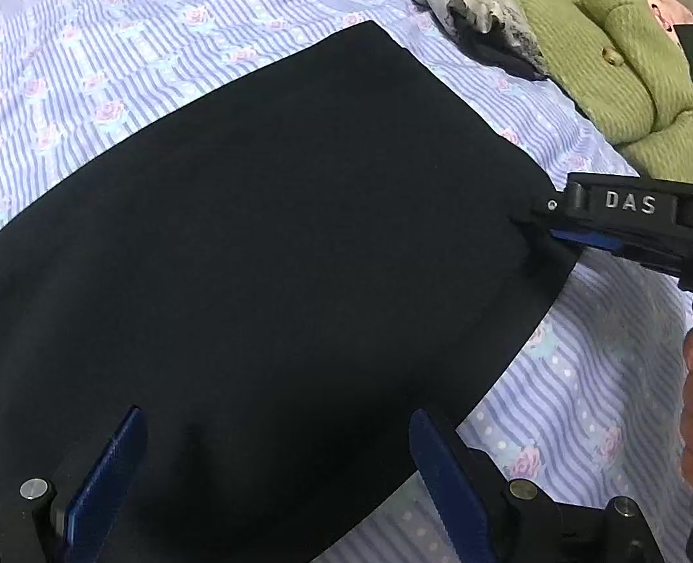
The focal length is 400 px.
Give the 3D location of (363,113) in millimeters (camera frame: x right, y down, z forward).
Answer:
(13, -99, 221)

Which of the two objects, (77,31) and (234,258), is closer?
(234,258)

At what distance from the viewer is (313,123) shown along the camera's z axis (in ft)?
0.697

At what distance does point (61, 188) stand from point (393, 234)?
0.186 m

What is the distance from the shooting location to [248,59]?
239mm

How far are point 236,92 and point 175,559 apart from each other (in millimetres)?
252

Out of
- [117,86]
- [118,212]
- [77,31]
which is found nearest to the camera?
[118,212]

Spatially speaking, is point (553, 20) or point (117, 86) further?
point (553, 20)

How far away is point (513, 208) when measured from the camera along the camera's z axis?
0.209 m

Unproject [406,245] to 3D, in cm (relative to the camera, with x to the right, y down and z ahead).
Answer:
(2.9, -1.7, 18.9)

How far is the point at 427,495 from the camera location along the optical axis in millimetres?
147

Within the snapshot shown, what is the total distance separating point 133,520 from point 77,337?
0.087m

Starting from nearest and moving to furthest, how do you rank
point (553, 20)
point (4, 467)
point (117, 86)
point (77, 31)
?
point (4, 467) < point (117, 86) < point (77, 31) < point (553, 20)

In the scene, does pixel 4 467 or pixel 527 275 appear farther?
pixel 527 275

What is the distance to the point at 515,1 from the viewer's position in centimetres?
27.7

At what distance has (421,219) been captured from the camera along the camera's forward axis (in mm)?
196

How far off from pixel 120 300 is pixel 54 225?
2.68 inches

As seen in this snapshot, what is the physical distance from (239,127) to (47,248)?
0.412ft

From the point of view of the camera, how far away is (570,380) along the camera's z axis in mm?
175

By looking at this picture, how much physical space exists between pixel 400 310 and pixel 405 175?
2.98 inches

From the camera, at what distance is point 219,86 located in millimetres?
224

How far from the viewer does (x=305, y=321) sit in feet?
0.550

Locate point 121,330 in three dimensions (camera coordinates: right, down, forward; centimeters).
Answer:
(-9.9, 2.1, 15.4)
